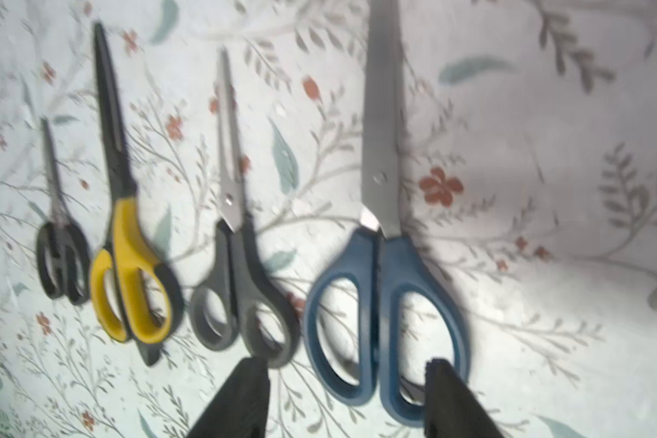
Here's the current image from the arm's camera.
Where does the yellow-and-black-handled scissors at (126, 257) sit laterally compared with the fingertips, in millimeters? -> left: 123 mm
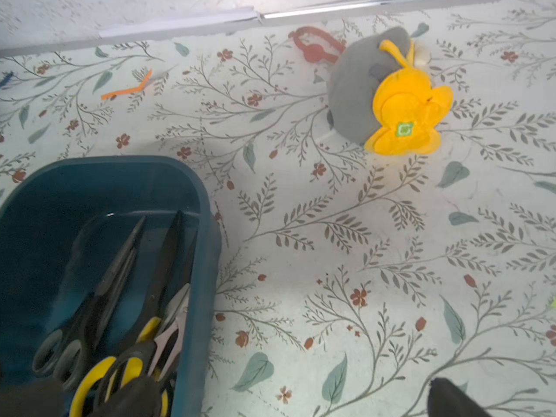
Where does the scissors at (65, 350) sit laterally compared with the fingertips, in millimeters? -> left: 172 mm
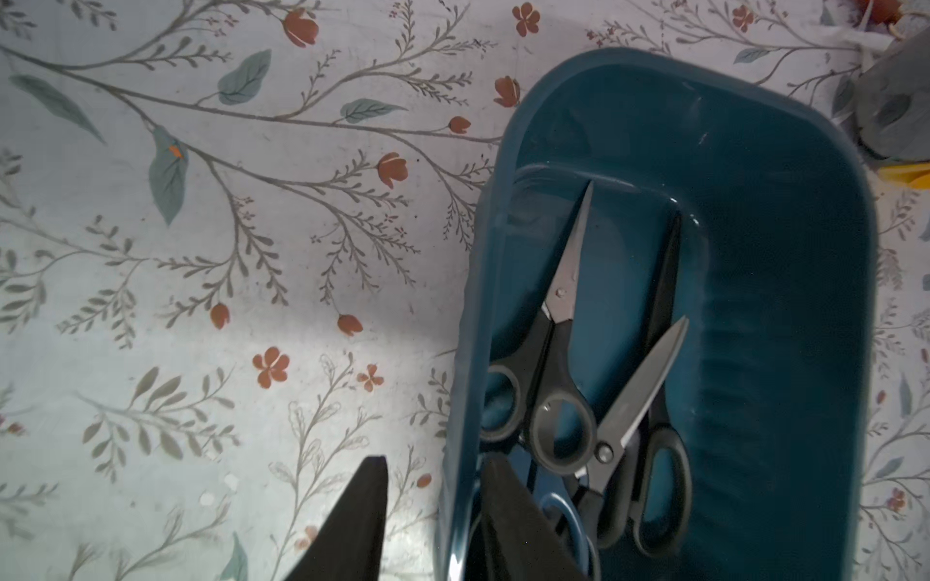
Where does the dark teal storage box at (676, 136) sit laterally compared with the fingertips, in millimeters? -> right: 111 mm
